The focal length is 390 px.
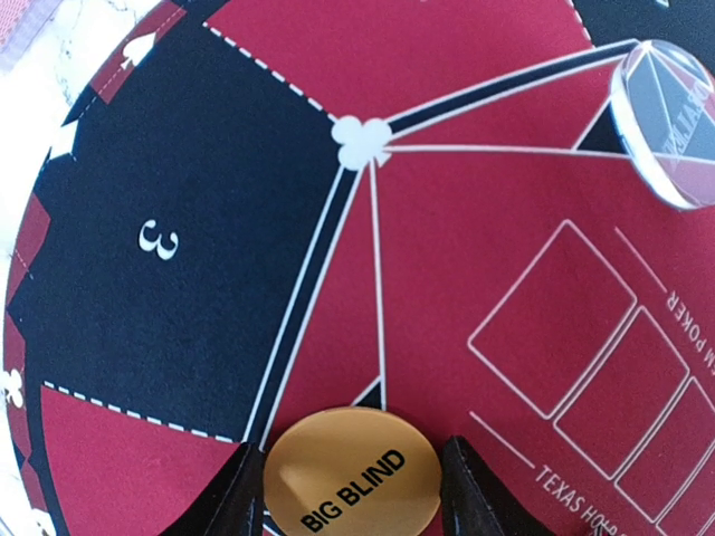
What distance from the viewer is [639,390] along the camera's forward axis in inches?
3.60

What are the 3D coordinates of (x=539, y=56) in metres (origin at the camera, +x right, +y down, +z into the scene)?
(0.060, -0.066, 0.099)

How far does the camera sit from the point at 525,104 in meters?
0.099

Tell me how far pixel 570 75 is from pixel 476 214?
60 mm

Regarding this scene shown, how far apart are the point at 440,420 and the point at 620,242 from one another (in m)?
0.074

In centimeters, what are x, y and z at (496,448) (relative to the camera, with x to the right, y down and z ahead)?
(4.1, 5.1, 9.4)

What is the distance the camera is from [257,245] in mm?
100

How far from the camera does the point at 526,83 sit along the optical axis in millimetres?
99

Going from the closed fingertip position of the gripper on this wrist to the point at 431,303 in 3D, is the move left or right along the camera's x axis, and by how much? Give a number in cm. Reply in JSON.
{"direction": "right", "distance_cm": 2.0}

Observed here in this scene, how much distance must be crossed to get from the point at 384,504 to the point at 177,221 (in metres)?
0.096

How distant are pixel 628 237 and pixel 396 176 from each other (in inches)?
2.88

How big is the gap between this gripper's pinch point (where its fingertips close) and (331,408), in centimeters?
1.6

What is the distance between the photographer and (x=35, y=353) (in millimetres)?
102

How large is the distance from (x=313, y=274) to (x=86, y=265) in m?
0.074

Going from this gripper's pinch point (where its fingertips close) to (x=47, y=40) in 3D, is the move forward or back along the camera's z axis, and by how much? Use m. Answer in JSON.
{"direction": "forward", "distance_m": 0.020}

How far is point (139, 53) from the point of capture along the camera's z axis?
0.351 ft

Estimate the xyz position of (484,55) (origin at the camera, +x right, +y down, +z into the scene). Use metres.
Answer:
(0.041, -0.064, 0.100)

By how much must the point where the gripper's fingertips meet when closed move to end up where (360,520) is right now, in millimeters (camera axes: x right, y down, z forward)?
(2, 17, -5)

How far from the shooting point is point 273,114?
0.336ft

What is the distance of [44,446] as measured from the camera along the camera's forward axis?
100 millimetres

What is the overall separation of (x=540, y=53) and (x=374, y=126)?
61 millimetres

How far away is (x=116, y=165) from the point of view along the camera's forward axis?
4.11 inches
